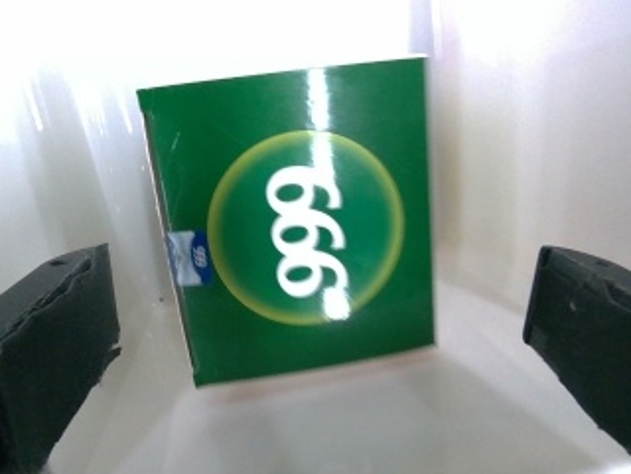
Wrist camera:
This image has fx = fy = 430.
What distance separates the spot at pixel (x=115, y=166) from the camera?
Roughly 17.8 centimeters
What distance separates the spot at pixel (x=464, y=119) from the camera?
Roughly 20.0 centimeters
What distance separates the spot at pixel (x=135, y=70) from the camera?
Roughly 16.9 centimeters
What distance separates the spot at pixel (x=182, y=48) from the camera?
Roughly 17.0 centimeters
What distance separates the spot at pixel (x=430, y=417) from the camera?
Roughly 23.8 centimeters
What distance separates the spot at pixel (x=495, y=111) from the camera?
Roughly 20.1 centimeters
